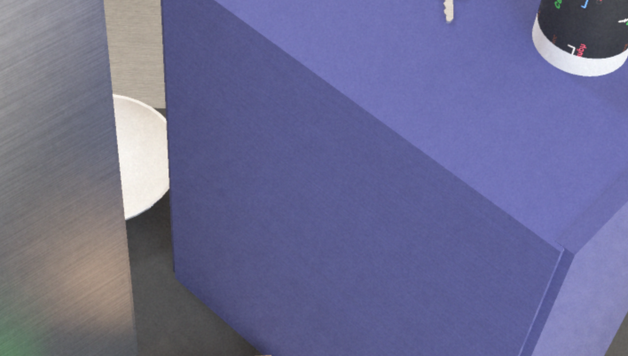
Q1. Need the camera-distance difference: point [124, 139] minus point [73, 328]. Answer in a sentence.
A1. The additional distance from the camera to point [124, 139], beyond point [73, 328], is 24.1 cm.

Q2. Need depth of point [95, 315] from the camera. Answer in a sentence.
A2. The distance between the lens and point [95, 315] is 89.0 cm.

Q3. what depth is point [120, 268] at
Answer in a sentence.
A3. The camera sees point [120, 268] at a depth of 86.9 cm.

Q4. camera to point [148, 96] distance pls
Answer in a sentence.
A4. From the look of it, point [148, 96] is 212.6 cm from the camera.

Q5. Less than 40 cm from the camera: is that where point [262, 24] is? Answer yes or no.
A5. No

